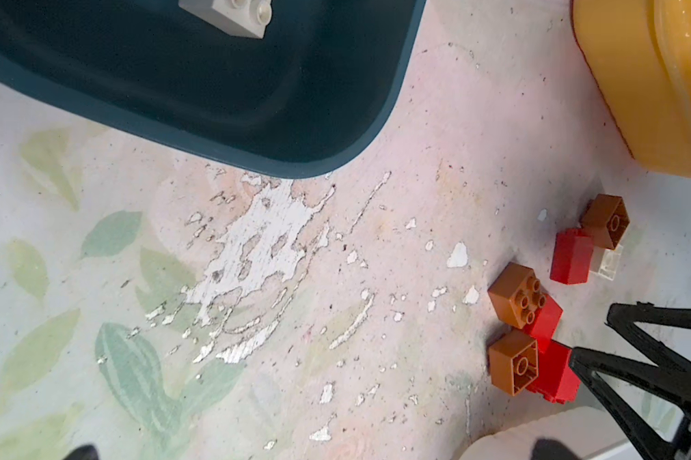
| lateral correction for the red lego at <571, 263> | right |
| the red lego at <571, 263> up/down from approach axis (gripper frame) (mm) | 131 down |
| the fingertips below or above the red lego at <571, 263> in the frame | below |
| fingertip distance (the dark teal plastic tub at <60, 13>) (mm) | 164 |
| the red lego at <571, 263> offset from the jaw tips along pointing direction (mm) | 243 |
